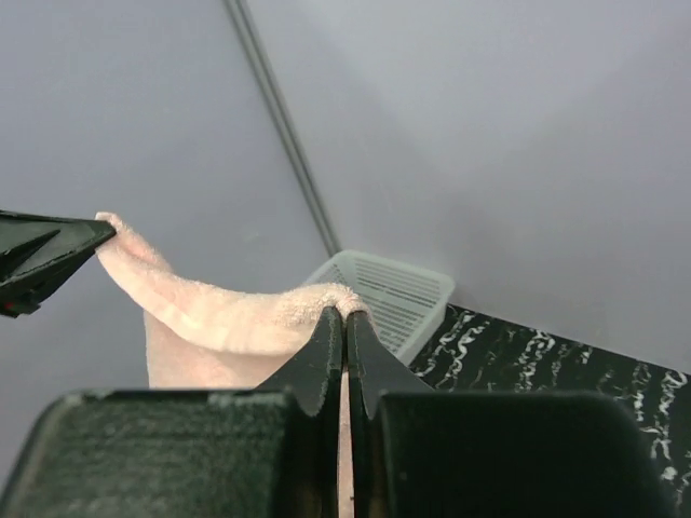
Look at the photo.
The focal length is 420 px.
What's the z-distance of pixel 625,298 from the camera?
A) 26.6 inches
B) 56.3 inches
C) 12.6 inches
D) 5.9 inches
A)
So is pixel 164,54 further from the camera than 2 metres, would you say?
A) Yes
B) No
B)
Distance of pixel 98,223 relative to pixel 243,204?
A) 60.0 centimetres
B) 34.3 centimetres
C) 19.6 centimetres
A)
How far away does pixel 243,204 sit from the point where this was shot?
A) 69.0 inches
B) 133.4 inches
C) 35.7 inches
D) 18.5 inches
C)
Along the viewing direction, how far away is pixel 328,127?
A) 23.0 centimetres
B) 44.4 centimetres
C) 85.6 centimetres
C)
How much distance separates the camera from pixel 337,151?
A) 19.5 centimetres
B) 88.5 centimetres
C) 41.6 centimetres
B)
